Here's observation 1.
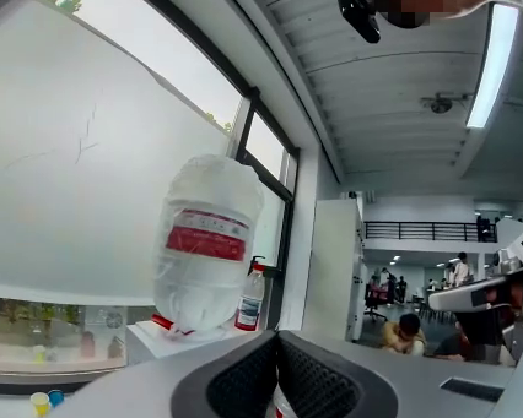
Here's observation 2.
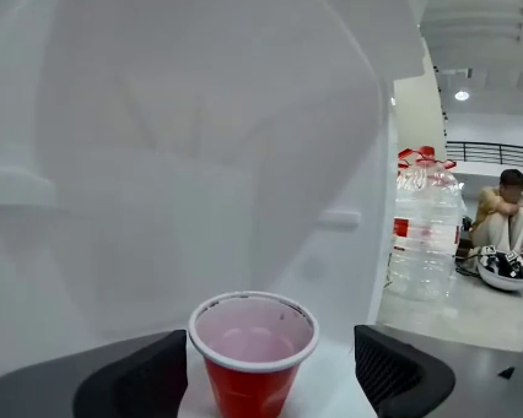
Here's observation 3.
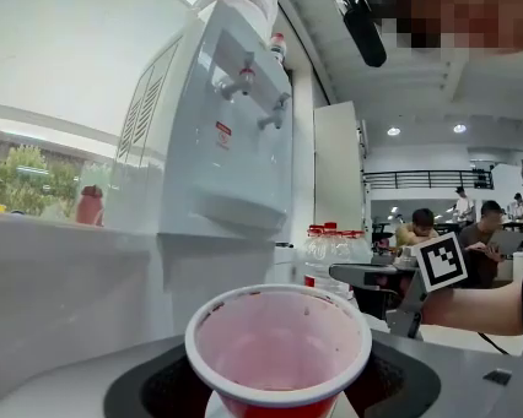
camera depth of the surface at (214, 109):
28.4 centimetres.
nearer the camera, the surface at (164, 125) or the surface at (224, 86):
The surface at (164, 125).
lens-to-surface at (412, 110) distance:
269.8 centimetres.
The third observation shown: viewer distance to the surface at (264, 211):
28.2 centimetres.
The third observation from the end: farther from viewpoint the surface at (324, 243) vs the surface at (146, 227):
The surface at (324, 243).
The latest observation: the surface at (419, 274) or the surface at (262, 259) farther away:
The surface at (262, 259).
